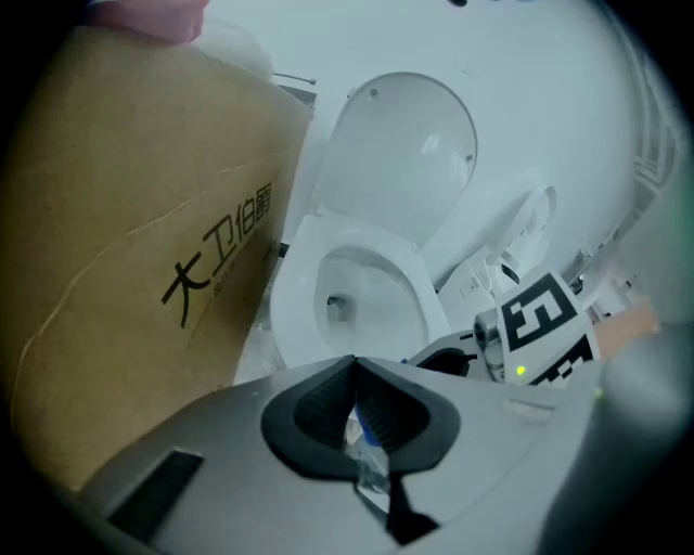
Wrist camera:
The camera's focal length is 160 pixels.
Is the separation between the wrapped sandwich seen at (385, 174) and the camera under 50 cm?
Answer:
I can't find the wrapped sandwich in this picture.
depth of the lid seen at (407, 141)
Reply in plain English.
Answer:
The camera is 29.6 cm from the lid seen at (407, 141).
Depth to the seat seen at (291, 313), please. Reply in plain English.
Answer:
Around 20.5 cm.
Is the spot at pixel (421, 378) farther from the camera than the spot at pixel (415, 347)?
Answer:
No.
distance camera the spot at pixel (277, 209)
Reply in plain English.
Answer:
Approximately 46.5 cm.
